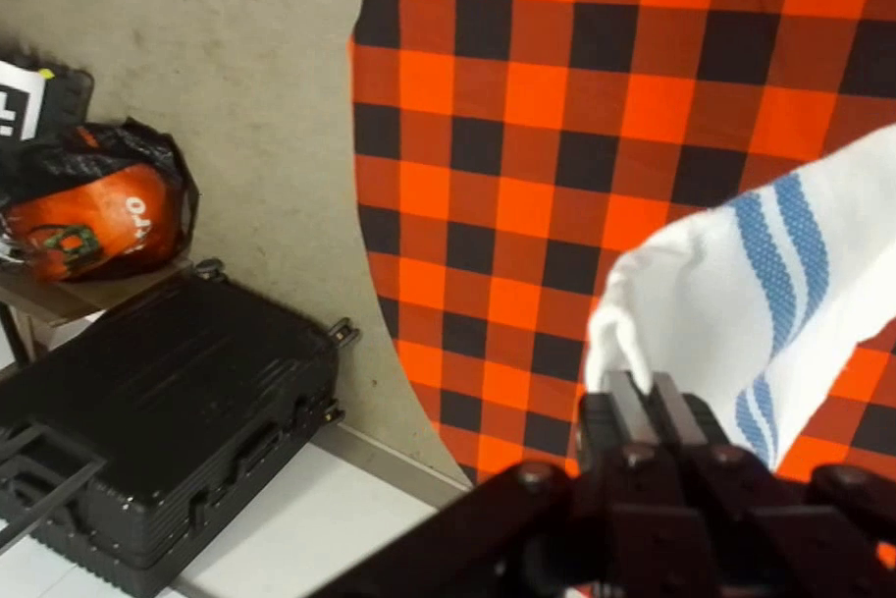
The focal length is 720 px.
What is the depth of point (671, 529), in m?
0.101
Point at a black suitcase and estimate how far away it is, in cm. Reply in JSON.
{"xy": [160, 410], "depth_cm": 132.4}
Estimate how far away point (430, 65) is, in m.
0.510
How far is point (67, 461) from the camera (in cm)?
123.6
